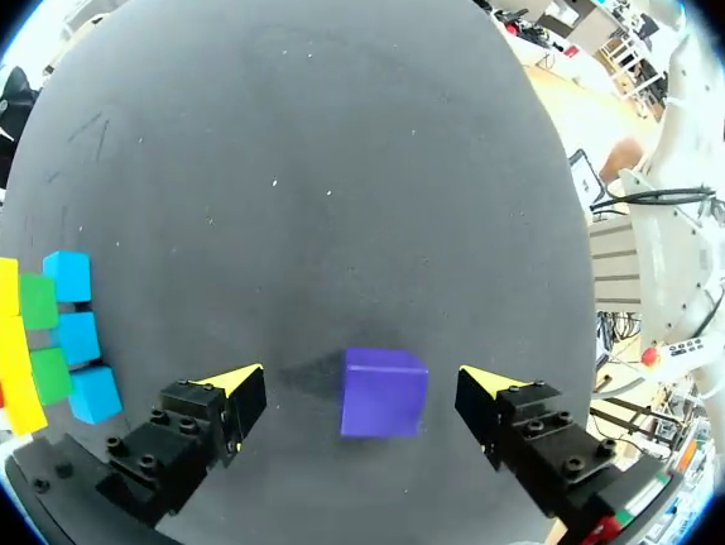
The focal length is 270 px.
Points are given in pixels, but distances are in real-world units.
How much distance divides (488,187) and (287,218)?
0.11 meters

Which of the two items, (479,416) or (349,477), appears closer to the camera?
(479,416)

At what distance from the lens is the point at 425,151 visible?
0.413ft

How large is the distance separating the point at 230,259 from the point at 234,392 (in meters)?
0.06

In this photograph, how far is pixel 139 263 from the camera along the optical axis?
10.8 cm

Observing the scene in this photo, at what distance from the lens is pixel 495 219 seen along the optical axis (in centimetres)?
12.8

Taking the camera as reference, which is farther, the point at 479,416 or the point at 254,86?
the point at 254,86

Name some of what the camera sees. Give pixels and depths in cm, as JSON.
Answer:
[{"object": "small purple cube", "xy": [384, 392], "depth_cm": 8.7}]

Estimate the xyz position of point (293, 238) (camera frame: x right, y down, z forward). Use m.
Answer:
(-0.031, -0.015, 0.117)

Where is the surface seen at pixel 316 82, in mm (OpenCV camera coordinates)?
(-26, -109, 123)

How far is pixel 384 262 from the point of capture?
0.395 ft

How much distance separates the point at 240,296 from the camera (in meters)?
0.11

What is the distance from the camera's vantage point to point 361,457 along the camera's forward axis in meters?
0.11

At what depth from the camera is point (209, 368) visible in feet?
0.36

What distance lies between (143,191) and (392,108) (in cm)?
15.1

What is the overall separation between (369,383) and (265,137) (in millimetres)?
125

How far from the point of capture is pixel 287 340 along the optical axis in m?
0.11
